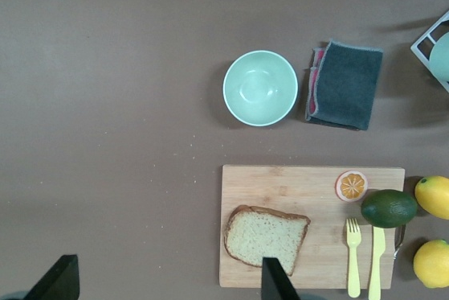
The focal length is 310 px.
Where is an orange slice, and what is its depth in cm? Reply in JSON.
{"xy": [351, 186], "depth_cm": 55.4}
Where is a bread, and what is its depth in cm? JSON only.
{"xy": [259, 233], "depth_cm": 55.7}
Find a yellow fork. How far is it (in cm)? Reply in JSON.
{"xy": [351, 223], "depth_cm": 56.5}
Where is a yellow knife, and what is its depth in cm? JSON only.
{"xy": [378, 233], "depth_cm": 56.9}
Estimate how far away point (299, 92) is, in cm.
54.9
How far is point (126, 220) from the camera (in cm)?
59.3
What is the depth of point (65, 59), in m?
0.547
